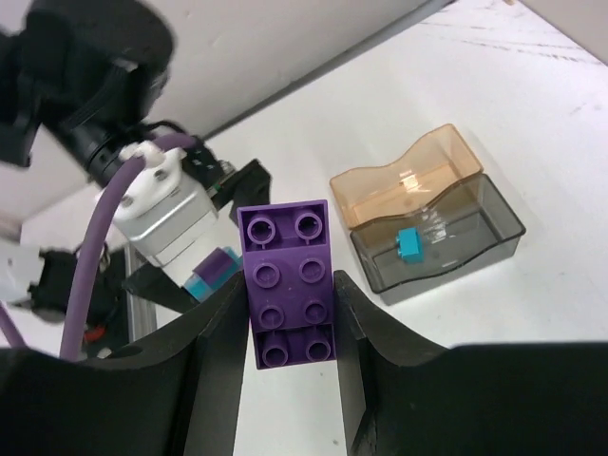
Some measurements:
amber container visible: yes
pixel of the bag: not found
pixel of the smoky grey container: (443, 242)
